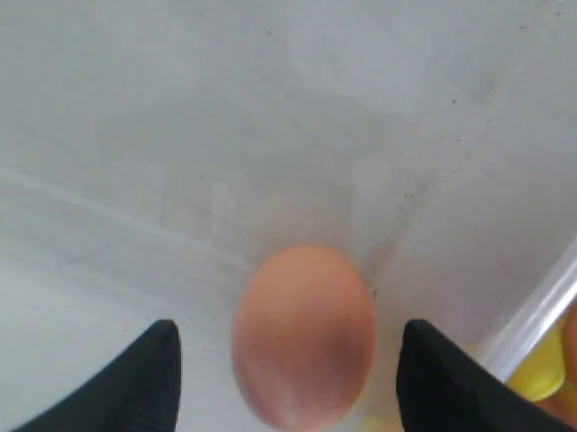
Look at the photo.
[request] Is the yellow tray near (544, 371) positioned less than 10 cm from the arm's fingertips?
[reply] yes
